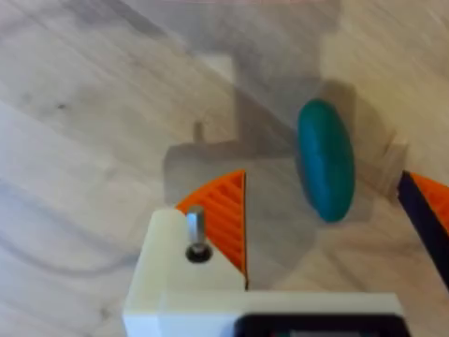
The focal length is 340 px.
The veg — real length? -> 8.7 cm
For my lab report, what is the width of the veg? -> 3.4 cm
